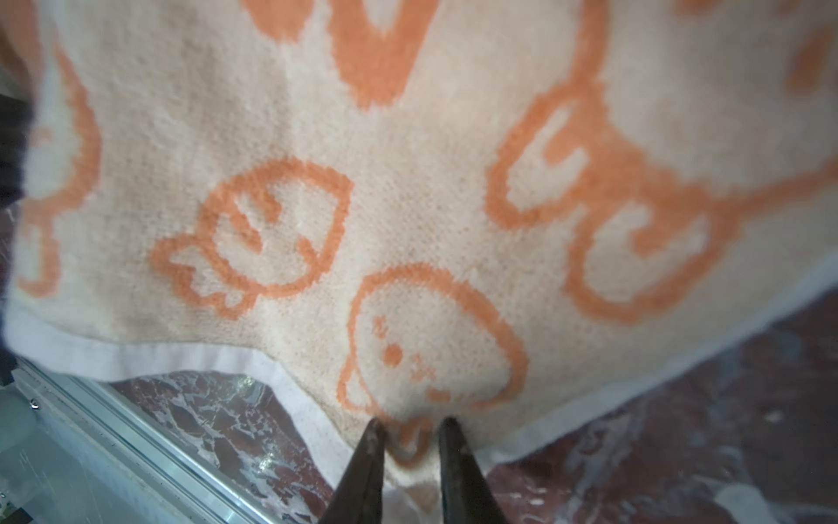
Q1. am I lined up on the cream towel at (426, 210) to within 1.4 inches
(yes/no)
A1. no

